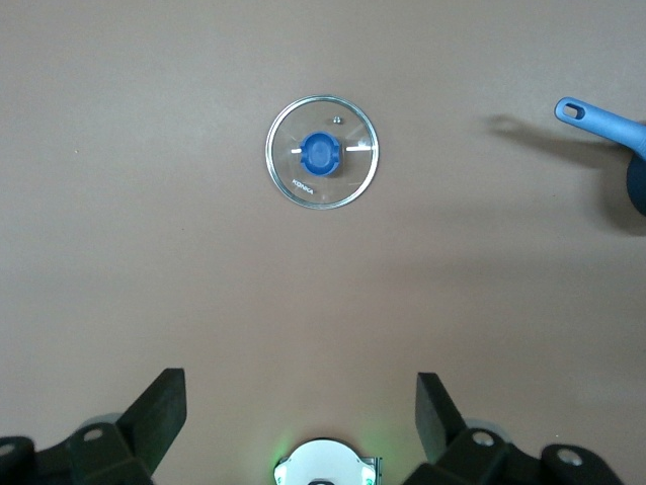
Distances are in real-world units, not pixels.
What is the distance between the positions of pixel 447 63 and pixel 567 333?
1.584 ft

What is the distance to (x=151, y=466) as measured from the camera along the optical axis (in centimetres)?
12.3

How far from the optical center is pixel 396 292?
25.68 inches

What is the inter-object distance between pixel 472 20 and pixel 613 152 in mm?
291

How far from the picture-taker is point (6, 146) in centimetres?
63.0

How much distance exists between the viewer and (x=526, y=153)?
59.5cm

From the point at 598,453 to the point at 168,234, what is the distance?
33.48 inches

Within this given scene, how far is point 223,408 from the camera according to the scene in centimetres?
71.8

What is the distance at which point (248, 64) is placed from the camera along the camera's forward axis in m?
0.587

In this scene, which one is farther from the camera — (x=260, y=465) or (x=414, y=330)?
(x=260, y=465)

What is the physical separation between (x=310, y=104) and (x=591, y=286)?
539 mm

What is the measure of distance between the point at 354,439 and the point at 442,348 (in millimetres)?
239

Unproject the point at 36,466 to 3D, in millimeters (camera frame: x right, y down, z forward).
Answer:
(-72, 57, 99)

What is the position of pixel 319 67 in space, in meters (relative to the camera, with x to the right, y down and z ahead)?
(-0.005, -0.260, 0.583)

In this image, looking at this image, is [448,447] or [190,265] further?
[190,265]

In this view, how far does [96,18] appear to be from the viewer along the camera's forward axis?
1.914 ft

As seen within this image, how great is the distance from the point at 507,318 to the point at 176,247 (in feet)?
1.859

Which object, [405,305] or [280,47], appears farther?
[405,305]

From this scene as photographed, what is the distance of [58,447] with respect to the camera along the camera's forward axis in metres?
0.105

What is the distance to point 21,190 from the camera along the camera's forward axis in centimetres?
64.5

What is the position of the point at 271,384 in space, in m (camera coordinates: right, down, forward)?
(-0.092, 0.255, 0.702)

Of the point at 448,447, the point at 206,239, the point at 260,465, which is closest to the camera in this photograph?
the point at 448,447

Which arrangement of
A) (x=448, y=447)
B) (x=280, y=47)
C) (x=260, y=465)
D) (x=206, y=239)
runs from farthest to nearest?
(x=260, y=465) → (x=206, y=239) → (x=280, y=47) → (x=448, y=447)
